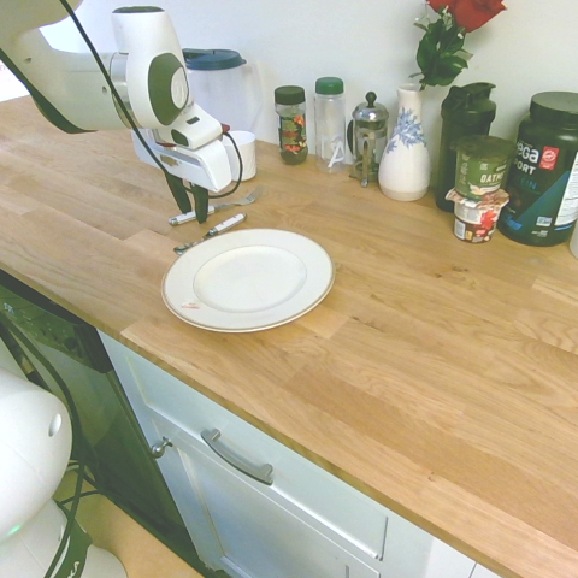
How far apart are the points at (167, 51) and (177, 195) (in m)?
0.275
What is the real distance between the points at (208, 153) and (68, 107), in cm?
19.3
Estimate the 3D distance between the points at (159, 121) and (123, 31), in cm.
11.8
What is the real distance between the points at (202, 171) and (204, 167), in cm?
1.9
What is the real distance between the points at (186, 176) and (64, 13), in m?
0.363
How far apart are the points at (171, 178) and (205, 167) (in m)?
0.134
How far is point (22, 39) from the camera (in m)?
0.486
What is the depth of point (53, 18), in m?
0.428
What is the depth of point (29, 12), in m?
0.415
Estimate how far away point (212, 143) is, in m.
0.732
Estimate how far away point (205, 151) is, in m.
0.721
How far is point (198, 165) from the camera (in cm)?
74.9
